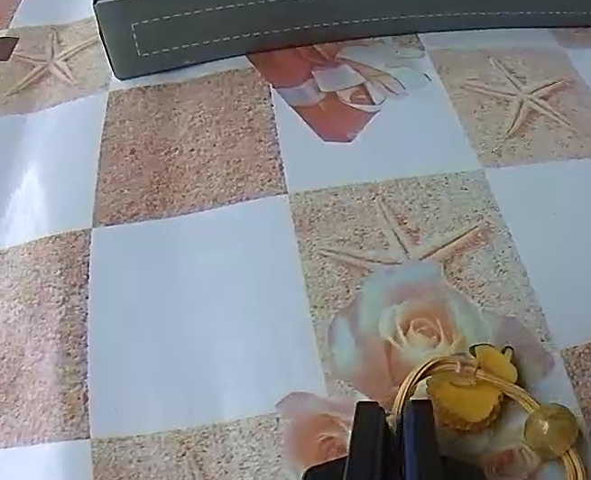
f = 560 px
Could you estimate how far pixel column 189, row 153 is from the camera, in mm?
185
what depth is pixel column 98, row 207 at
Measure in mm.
172
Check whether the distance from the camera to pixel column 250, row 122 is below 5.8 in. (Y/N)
N.
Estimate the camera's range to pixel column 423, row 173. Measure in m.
0.173
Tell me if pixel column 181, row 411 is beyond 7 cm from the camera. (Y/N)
Y.
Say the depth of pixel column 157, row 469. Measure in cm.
12.6
